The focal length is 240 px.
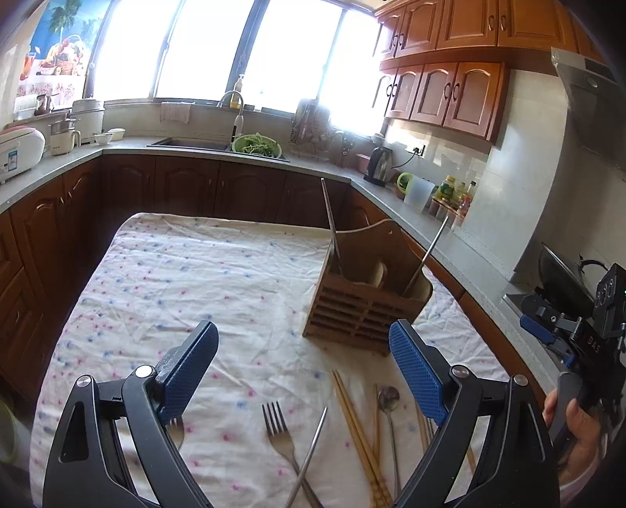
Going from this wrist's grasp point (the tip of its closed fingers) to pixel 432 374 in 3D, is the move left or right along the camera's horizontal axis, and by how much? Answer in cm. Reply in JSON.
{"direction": "right", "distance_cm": 4.6}

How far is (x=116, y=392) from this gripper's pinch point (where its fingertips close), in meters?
0.099

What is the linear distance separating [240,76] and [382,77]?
1065mm

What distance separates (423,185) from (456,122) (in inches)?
14.73

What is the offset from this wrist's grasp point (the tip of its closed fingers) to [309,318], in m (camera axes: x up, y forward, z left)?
(-0.051, 0.198, -0.012)

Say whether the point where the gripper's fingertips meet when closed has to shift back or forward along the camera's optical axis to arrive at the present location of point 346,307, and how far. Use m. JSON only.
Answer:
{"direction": "forward", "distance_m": 0.179}

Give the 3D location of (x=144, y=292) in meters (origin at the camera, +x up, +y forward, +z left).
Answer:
(-0.056, 0.321, 0.247)

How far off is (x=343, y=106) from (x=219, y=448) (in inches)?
84.35

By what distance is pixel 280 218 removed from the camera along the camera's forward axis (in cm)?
135.5

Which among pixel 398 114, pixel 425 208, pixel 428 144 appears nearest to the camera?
pixel 425 208

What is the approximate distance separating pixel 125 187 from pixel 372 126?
1.930 metres

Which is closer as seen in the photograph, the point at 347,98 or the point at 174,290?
the point at 174,290

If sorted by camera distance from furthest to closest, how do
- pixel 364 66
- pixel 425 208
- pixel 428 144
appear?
pixel 364 66 > pixel 428 144 > pixel 425 208

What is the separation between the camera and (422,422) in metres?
0.243

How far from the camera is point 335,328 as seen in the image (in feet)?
1.084

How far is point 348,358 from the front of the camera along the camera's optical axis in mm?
326

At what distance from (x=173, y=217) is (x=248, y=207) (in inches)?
31.37

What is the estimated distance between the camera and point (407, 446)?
0.211m

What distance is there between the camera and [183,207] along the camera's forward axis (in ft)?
3.917

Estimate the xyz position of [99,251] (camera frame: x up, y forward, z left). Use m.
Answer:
(0.034, 1.128, 1.267)

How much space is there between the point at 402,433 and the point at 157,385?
305 mm

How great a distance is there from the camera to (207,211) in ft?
4.062

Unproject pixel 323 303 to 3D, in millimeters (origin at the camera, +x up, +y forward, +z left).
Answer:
(-62, 312, -29)

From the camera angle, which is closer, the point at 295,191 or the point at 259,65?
the point at 295,191

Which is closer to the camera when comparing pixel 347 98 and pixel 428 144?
pixel 428 144

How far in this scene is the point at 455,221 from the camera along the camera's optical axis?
0.961 meters

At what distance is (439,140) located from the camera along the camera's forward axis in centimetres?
127.5
